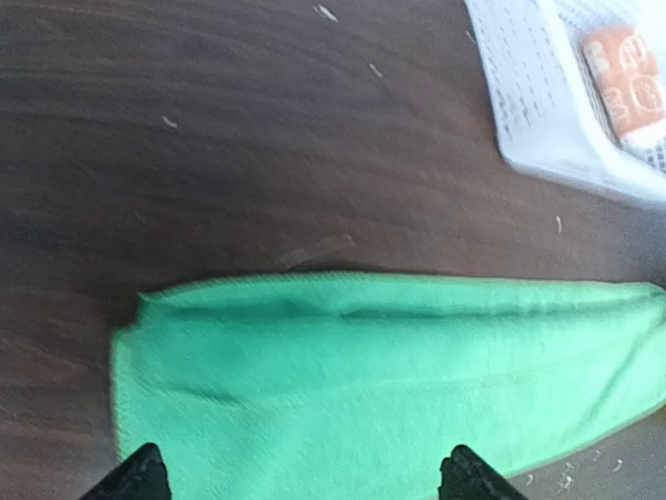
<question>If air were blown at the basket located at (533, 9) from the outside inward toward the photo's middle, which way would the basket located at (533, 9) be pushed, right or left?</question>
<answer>left</answer>
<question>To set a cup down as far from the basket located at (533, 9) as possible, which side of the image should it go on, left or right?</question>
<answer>left</answer>
